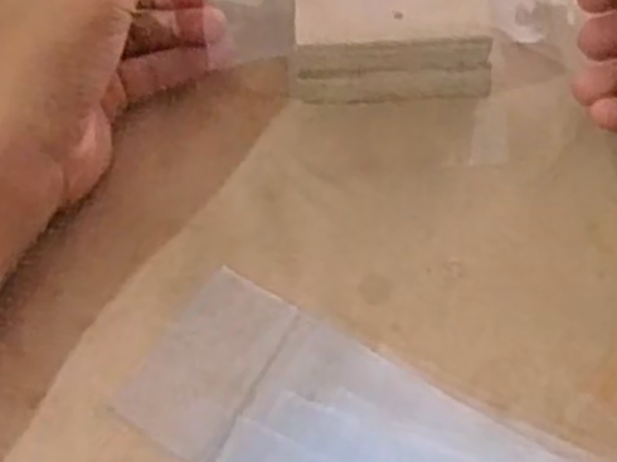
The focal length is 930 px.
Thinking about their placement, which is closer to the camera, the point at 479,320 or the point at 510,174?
the point at 479,320

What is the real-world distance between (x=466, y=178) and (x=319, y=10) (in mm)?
89

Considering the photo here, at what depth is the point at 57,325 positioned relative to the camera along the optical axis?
34.2 cm

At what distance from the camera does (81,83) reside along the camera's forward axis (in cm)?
33.2

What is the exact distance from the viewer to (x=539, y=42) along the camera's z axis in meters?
0.396

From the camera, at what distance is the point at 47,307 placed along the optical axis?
1.135ft

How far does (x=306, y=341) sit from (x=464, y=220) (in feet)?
0.244

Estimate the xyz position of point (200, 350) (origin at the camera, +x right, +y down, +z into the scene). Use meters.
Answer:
(-0.037, 0.041, 0.330)

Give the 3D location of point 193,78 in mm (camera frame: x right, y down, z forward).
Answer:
(-48, -63, 391)

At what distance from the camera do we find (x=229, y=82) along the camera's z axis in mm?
388

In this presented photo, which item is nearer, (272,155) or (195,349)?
(195,349)

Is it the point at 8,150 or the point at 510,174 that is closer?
the point at 8,150

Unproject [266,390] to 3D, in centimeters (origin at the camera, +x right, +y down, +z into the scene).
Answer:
(-1.4, 5.3, 31.8)

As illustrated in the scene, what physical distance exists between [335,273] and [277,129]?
7.4 cm

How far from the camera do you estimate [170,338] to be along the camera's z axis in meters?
0.335

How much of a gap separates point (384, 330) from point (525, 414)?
2.19 inches

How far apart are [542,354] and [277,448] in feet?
0.304

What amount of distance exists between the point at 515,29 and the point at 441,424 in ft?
0.618

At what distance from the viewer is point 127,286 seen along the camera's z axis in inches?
13.74

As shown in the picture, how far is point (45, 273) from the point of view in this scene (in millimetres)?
354

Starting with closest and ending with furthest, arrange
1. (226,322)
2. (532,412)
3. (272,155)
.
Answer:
1. (532,412)
2. (226,322)
3. (272,155)

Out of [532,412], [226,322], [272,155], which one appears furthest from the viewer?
[272,155]

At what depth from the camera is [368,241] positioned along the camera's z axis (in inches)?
13.63
